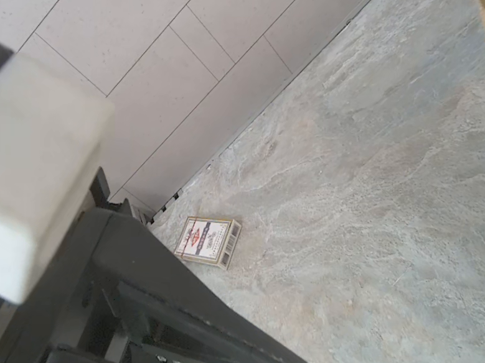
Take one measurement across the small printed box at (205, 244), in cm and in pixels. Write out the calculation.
Physical size ≈ 5.8 cm
Opposite edges: (202, 262), (211, 219)
Size in pixels = √((211 - 202)² + (262 - 219)²) = 44 px
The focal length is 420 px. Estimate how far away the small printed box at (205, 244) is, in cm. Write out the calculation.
Distance from the camera = focal length · physical size / size in pixels = 420 · 5.8 / 44 = 55.4 cm
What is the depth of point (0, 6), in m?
0.560
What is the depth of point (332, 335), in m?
0.405
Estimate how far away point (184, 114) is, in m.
0.714
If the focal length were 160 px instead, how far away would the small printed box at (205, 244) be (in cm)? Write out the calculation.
Distance from the camera = focal length · physical size / size in pixels = 160 · 5.8 / 44 = 21.1 cm
